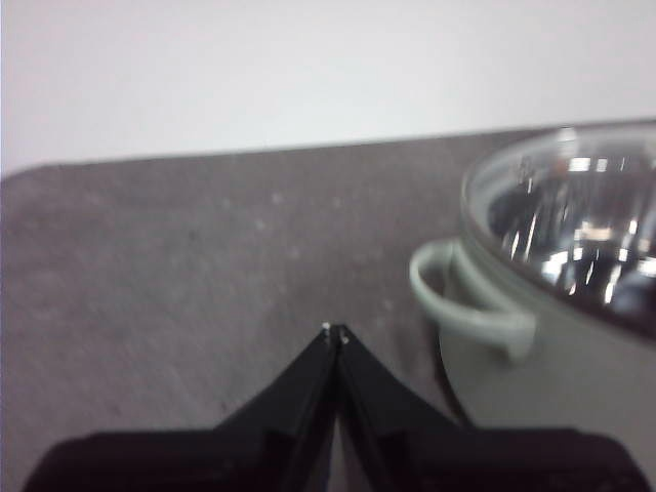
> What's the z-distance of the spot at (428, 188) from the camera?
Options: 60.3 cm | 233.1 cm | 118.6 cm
60.3 cm
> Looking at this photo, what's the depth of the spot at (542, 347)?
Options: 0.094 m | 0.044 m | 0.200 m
0.200 m
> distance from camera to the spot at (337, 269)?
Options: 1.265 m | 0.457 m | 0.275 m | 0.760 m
0.457 m
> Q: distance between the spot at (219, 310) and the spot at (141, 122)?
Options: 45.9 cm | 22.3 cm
45.9 cm
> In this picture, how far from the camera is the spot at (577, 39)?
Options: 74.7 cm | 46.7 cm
74.7 cm
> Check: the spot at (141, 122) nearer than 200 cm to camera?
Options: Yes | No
Yes
